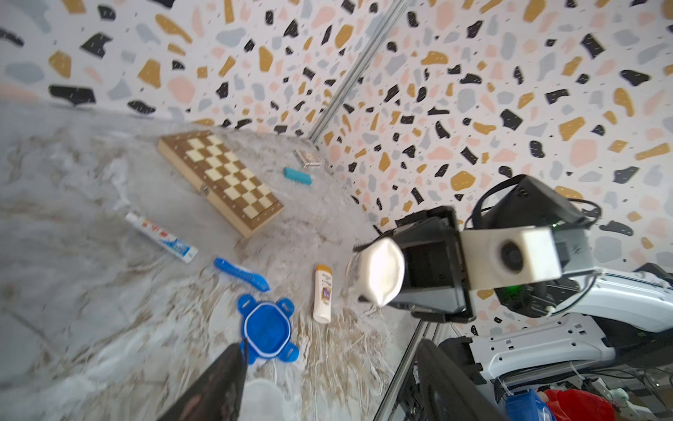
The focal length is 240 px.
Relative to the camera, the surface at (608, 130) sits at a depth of 0.55 m.
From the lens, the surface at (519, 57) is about 0.60 m away.
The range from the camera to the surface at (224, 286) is 0.39 m.
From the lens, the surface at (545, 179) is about 0.62 m away.
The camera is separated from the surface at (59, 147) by 0.36 m.
